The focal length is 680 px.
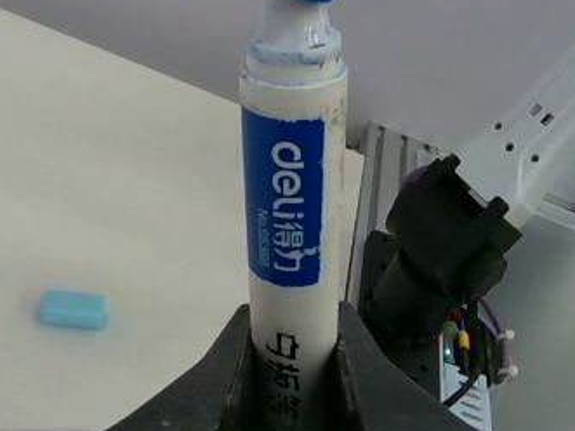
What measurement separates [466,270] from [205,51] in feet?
1.468

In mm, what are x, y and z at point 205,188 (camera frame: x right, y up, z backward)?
(-74, 24, -620)

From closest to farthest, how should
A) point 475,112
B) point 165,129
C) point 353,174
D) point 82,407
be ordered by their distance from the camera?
point 82,407, point 165,129, point 353,174, point 475,112

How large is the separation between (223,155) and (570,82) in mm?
336

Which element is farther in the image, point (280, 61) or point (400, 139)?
point (400, 139)

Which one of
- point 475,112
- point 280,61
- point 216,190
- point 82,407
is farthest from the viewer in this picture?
point 475,112

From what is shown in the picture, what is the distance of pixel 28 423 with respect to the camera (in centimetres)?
40.0

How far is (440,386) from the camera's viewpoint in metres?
0.522

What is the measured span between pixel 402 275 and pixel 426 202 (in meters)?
0.069

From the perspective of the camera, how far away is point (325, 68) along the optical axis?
0.297ft

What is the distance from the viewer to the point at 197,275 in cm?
53.5

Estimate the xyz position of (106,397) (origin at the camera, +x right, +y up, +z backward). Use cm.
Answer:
(-11.4, -11.5, -43.0)

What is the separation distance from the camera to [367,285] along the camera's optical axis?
0.581 metres

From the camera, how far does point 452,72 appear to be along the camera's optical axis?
760 millimetres

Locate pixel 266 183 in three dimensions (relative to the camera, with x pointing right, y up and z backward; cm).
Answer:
(-0.3, 0.5, -9.8)

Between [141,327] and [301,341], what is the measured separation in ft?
1.264

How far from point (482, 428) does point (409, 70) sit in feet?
1.354

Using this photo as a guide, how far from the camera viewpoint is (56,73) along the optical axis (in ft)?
2.203

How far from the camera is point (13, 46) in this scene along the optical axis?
68.1cm

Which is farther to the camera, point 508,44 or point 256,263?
point 508,44

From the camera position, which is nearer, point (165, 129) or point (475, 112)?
point (165, 129)

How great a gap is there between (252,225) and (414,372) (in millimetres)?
445

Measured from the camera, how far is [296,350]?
114mm
